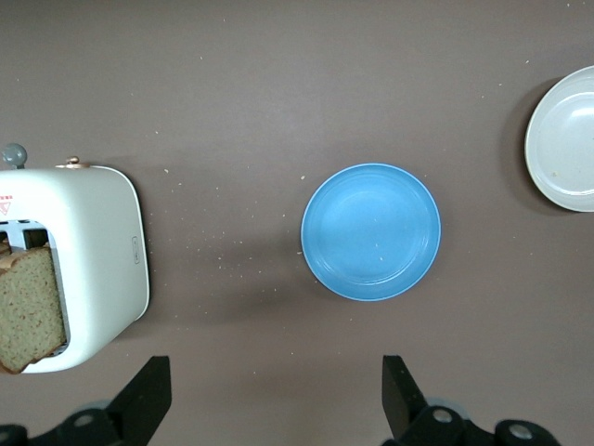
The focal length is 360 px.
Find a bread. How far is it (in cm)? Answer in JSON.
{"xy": [32, 321], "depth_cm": 35.2}
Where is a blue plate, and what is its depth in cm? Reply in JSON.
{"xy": [369, 227], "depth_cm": 52.6}
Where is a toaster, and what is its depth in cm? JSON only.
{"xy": [75, 206], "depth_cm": 37.2}
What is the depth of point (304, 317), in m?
0.555
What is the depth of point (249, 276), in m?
0.543
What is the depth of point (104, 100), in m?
0.501
